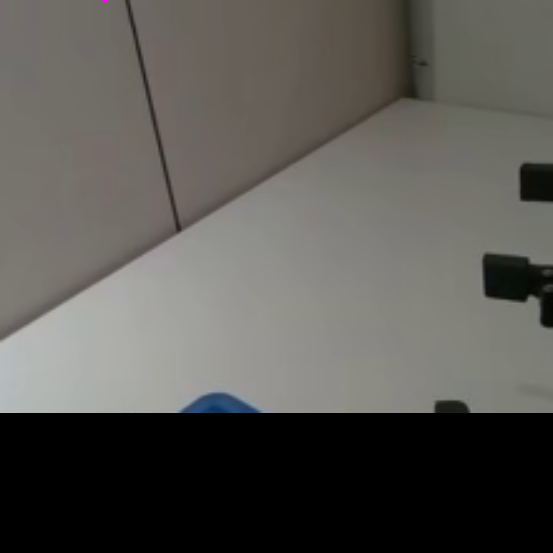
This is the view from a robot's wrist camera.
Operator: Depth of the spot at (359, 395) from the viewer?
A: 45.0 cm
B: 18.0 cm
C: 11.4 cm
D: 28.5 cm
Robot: A
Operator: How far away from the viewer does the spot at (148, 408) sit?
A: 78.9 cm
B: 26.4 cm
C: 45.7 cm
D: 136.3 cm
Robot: C
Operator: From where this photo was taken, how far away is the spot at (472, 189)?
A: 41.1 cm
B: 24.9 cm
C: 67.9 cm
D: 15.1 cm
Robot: C
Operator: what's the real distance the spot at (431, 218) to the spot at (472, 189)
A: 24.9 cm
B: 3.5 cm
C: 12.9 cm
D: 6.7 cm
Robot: D
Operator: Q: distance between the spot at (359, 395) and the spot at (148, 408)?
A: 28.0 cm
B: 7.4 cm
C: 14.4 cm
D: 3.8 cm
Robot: C
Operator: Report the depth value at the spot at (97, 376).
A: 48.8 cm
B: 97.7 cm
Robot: A
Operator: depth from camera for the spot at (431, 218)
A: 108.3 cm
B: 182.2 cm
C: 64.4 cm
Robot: C
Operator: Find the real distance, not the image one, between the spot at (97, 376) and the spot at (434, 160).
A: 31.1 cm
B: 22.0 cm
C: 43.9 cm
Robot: C
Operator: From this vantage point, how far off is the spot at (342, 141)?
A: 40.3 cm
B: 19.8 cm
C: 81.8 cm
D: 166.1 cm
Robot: C
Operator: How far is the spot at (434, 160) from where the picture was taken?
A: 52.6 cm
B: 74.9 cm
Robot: B
